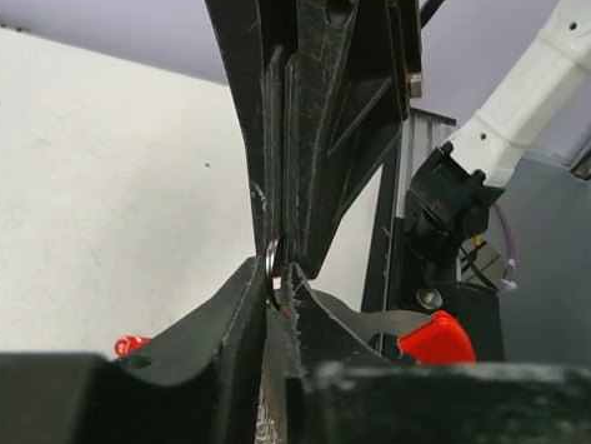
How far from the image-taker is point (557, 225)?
0.705m

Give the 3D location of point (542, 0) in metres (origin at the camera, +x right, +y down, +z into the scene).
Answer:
(0.340, -0.304, 0.668)

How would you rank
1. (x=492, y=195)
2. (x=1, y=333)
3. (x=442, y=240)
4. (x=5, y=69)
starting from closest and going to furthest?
1. (x=1, y=333)
2. (x=492, y=195)
3. (x=442, y=240)
4. (x=5, y=69)

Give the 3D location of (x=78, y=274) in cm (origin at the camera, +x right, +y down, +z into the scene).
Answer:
(-23.1, 5.6, 51.8)

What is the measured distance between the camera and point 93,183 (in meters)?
0.609

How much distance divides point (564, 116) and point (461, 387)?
85.7 centimetres

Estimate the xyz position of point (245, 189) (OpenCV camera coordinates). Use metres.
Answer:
(-0.066, -0.043, 0.647)

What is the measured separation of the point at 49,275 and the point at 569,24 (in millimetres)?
555

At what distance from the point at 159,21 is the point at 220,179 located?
33.6 centimetres

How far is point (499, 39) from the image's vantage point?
71.7 centimetres

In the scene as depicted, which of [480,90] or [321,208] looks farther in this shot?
[480,90]

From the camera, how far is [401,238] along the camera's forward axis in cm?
63.0

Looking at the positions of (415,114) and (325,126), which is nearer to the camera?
(325,126)

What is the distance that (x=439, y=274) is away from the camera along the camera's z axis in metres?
0.591

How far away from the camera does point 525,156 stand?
80.3cm

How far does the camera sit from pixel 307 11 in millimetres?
140

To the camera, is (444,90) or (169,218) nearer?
(169,218)

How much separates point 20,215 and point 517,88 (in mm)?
548

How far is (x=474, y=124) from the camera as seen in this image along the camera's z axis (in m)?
0.491

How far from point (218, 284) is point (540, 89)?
0.375 meters

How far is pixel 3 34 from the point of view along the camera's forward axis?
79.5cm

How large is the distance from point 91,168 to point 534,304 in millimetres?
577

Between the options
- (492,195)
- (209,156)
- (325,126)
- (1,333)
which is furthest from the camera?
(209,156)
